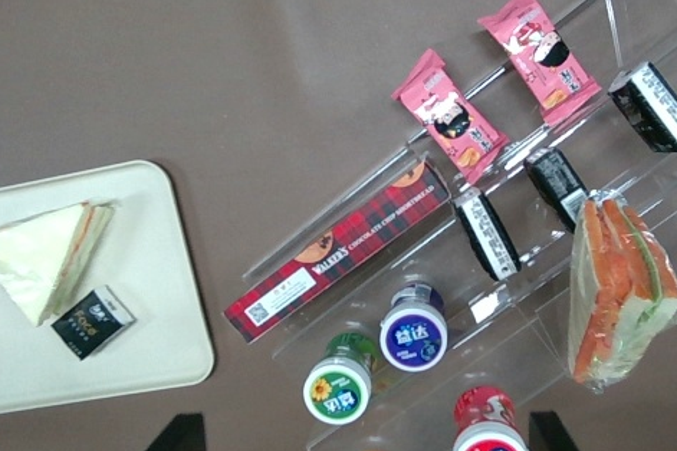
**Can you tell me if the black Face packet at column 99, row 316 is too wide for a gripper that opens to 0.1 m? Yes or no?**
No

**How must the black Face packet at column 99, row 316 translate in the camera frame (left/right, up/down, forward/back) to arrive where the sandwich at column 38, row 256 is?**
Left by 0.064 m, then up by 0.068 m, then back by 0.009 m

